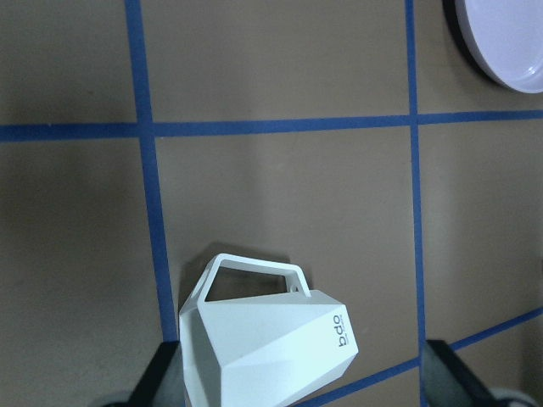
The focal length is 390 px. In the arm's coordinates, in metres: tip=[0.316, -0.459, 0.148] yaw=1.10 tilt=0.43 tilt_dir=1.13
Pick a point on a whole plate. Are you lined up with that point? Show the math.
Whole plate: pixel (502, 30)
Spot straight below the gripper: (218, 274)
Gap right in the picture ≈ 0.312 m
Gap up in the picture ≈ 0.212 m
Picture right, in the arm's axes = (cos(yaw), sin(yaw)) = (cos(1.10), sin(1.10)) = (0.454, 0.891)
Picture up, in the arm's axes = (-sin(yaw), cos(yaw)) = (-0.891, 0.454)
Move = gap right × picture right + gap up × picture up = 0.312 × (0.454, 0.891) + 0.212 × (-0.891, 0.454) = (-0.047, 0.374) m
Goal = tip + move = (0.316, -0.459) + (-0.047, 0.374) = (0.269, -0.085) m
Distance to move = √((-0.047)² + 0.374²) = 0.377 m
Lined up (within 0.02 m)? 0.377 ≥ 0.02, so no
